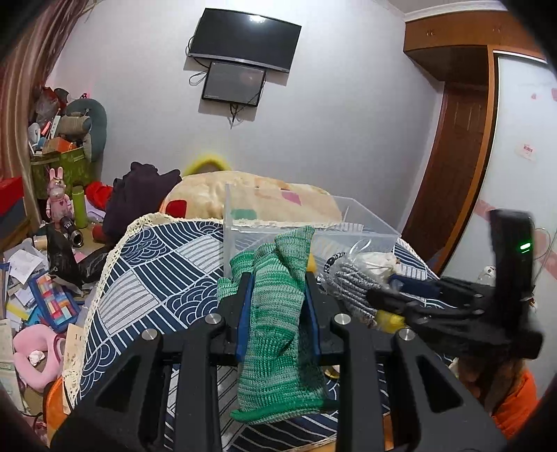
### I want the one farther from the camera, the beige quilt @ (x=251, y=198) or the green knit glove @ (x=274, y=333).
Of the beige quilt @ (x=251, y=198) and the green knit glove @ (x=274, y=333), the camera is farther from the beige quilt.

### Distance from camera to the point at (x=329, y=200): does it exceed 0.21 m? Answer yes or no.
Yes

